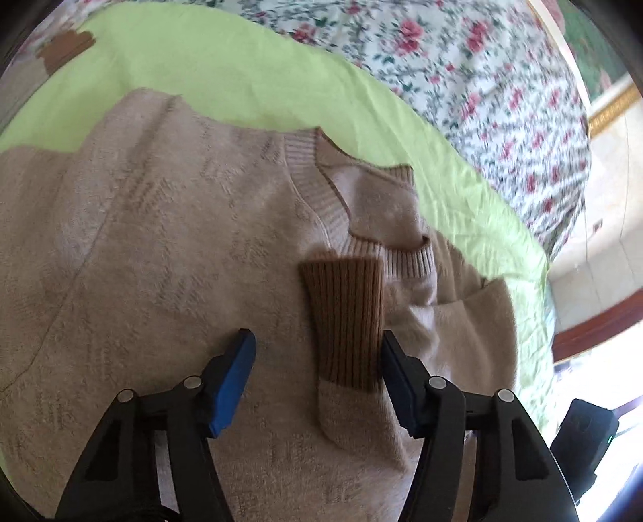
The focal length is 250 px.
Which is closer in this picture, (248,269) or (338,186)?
(248,269)

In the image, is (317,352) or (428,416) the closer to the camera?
(428,416)

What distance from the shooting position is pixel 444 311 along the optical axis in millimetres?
206

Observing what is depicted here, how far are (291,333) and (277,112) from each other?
0.177 m

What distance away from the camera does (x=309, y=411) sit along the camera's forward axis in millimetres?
108

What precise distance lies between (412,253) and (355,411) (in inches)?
5.05

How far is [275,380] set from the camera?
0.105m

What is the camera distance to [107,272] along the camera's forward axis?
72 mm

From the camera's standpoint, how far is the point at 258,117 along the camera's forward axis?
0.169m

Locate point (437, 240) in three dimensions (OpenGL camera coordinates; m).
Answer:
(0.131, 0.032, -0.246)

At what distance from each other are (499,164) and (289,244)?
18.68 inches

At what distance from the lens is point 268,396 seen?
0.100 metres

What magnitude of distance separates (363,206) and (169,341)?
0.153m

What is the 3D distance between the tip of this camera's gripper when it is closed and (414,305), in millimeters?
97

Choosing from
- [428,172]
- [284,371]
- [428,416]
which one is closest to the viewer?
[428,416]

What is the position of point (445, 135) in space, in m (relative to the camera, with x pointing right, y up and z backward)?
(0.203, 0.213, -0.312)

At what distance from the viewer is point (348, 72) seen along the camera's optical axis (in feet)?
0.740

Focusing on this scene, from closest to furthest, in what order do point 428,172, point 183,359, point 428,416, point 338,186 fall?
point 428,416 < point 183,359 < point 338,186 < point 428,172

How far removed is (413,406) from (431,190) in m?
0.276

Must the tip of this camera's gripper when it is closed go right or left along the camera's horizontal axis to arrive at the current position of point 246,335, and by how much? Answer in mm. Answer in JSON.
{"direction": "left", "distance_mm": 29}

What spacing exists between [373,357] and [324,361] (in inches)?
1.01

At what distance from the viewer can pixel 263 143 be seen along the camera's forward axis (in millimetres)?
152

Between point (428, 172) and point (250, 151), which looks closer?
point (250, 151)

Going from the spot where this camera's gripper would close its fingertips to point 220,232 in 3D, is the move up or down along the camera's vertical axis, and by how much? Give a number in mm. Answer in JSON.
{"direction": "up", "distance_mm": 53}

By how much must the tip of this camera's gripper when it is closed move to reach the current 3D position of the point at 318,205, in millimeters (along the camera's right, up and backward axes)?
(1, 77, -28)

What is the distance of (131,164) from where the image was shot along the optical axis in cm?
8.4

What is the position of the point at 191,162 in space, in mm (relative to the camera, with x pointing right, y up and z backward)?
(-67, 57, -110)
